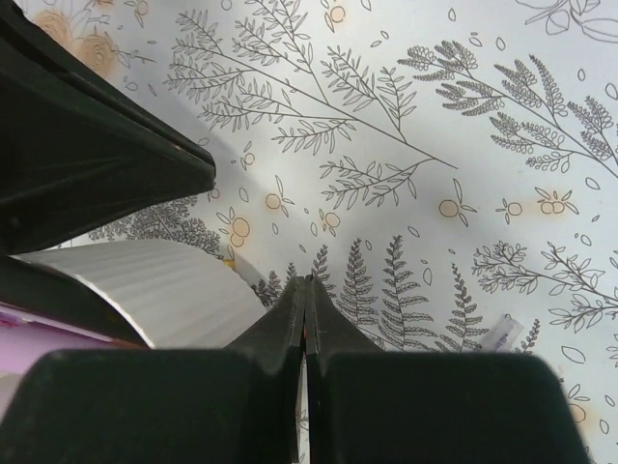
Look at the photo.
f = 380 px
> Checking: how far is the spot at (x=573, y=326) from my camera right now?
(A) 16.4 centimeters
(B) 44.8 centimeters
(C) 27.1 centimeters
A
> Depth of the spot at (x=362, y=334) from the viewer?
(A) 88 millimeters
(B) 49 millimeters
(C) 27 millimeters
A
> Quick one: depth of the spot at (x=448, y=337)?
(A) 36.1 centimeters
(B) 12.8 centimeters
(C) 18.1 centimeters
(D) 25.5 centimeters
C
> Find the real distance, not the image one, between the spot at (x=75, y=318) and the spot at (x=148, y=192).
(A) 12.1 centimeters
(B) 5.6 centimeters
B
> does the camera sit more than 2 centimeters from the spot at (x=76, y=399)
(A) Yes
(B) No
A
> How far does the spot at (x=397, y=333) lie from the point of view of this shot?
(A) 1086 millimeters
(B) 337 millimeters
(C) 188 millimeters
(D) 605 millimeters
C
